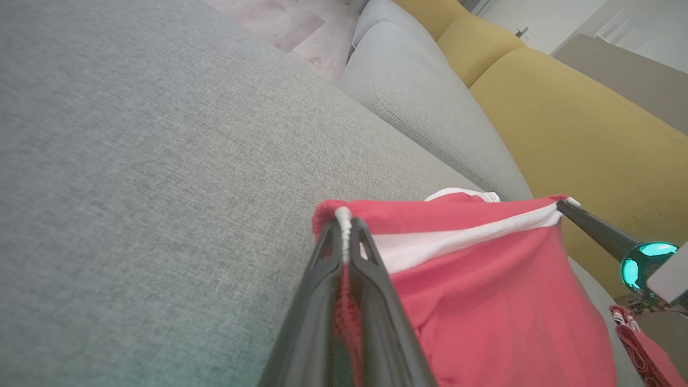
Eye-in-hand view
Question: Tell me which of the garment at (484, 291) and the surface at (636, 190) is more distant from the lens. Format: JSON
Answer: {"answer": "surface at (636, 190)"}

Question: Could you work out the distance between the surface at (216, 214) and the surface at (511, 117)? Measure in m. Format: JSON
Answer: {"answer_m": 1.190}

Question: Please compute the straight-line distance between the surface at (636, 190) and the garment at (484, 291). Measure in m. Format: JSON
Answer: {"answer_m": 0.675}

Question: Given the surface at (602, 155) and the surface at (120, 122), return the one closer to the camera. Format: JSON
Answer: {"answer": "surface at (120, 122)"}

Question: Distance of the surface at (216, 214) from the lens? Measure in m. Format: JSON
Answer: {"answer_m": 0.115}

